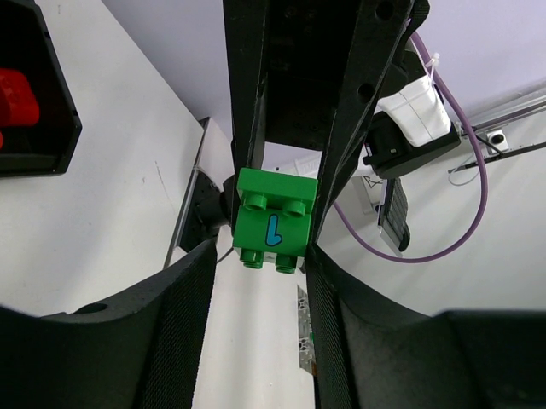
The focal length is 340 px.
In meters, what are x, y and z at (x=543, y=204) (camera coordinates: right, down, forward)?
(0.929, -0.009, 1.130)

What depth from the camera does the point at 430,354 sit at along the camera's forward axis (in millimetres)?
37

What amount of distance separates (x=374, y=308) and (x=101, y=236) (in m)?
0.448

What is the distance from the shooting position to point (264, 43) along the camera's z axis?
0.496ft

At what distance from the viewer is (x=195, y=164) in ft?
2.359

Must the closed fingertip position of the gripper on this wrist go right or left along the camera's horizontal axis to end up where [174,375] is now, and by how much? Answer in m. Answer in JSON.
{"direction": "left", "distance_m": 0.020}

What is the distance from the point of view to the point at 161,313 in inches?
3.09

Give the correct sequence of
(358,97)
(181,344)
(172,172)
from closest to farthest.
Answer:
1. (181,344)
2. (358,97)
3. (172,172)

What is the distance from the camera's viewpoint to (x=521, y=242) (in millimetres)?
1268

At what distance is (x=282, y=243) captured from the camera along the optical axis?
0.447 feet

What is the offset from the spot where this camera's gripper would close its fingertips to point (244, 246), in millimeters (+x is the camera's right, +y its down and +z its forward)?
(-5, -1, -13)

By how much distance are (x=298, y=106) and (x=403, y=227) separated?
0.907 m

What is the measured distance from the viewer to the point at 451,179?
3.472 feet

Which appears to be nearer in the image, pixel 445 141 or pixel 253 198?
pixel 253 198

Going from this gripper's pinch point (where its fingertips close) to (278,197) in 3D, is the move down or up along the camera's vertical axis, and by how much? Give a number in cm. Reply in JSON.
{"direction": "up", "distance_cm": 2.1}

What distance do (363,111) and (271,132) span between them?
69mm

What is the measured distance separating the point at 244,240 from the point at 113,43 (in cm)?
61.9

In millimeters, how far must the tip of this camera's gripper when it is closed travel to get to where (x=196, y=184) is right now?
556

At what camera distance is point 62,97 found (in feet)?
1.199

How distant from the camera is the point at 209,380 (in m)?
0.556

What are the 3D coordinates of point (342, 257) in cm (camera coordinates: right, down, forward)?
(29.8, 21.6, 141.0)

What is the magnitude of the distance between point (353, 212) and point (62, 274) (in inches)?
38.10

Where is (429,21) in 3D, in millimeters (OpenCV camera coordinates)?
(313, -368, 656)

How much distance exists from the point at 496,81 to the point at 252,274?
71.8 centimetres

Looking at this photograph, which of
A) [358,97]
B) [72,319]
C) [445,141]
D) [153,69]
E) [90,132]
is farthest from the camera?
[153,69]

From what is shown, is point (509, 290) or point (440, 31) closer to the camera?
point (440, 31)

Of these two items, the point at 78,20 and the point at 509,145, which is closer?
the point at 78,20
